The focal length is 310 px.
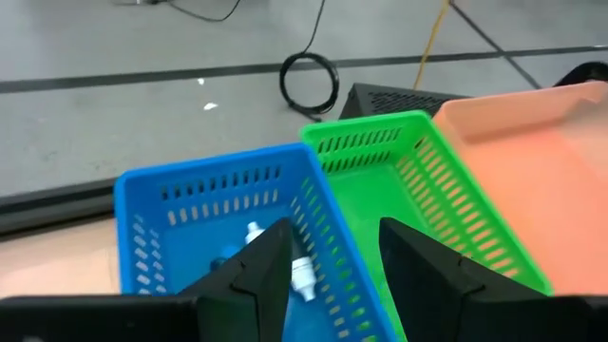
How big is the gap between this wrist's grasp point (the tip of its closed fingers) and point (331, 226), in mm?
70

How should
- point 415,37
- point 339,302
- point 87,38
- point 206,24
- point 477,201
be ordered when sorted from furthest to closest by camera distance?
point 415,37 → point 206,24 → point 87,38 → point 477,201 → point 339,302

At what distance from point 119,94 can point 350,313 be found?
1.480 m

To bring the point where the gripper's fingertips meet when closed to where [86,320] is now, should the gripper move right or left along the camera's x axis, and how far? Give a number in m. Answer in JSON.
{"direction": "left", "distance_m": 0.036}

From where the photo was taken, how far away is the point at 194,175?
0.177 m

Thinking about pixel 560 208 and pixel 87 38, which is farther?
pixel 87 38

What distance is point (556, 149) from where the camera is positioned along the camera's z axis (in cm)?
35.1

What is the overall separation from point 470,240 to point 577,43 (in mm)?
3412

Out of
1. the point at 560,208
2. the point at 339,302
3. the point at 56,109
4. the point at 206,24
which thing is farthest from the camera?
the point at 206,24

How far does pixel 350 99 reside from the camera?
810 mm

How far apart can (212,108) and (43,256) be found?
1.270 m

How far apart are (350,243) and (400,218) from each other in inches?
3.94

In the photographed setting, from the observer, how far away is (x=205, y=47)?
1598mm

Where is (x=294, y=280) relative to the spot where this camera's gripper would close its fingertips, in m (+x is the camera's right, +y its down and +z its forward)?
(-0.018, 0.048, 0.085)

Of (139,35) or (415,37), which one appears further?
(415,37)

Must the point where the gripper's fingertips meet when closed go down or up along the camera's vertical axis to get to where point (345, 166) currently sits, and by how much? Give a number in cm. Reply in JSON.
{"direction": "up", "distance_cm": 2.5}

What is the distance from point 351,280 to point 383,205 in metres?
0.101

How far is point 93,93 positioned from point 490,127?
150.1 centimetres

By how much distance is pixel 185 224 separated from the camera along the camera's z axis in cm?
20.7

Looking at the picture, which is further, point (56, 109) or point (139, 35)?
point (139, 35)

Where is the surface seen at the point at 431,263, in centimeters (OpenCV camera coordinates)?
(2.9, 2.1, 7.0)

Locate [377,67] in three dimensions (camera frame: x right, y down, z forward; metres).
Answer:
(0.418, -0.627, 1.809)

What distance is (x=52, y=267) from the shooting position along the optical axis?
0.181 meters

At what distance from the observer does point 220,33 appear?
5.535 ft

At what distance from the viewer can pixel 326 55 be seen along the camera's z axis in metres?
1.769

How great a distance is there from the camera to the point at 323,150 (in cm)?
22.9

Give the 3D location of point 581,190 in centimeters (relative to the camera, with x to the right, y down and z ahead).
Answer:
(29.1, 1.7, 32.2)
